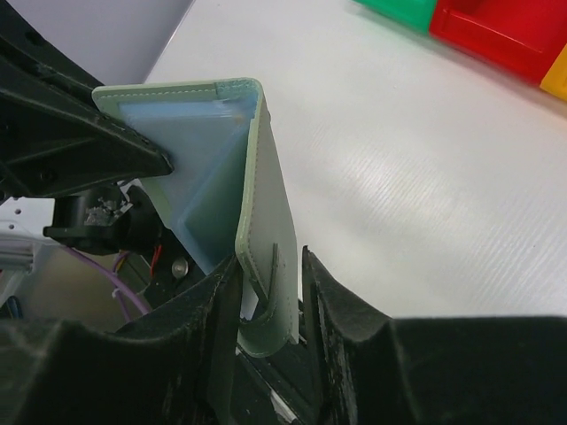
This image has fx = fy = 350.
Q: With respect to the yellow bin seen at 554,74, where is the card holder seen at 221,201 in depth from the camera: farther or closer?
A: Closer
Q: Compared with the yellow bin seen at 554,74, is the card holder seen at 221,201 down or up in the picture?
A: Down
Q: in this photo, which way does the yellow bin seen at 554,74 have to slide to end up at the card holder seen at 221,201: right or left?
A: Left
